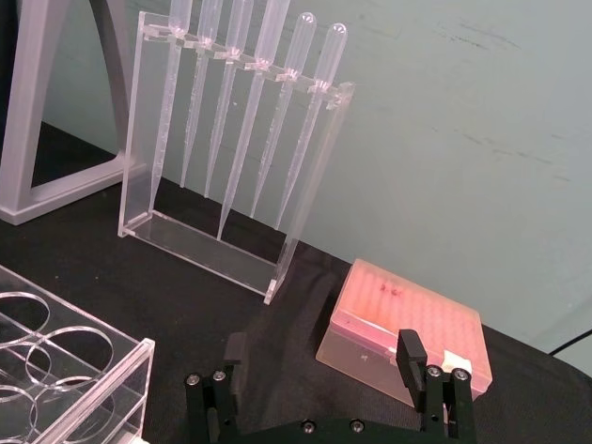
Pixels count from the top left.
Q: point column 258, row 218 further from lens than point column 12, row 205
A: Yes.
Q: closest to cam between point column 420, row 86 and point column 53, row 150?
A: Point column 53, row 150.
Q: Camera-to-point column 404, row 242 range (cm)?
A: 72.0 cm.
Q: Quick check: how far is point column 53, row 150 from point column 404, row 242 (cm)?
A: 58.9 cm.
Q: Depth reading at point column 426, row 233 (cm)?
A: 69.8 cm.
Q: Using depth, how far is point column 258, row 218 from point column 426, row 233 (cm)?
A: 34.7 cm.
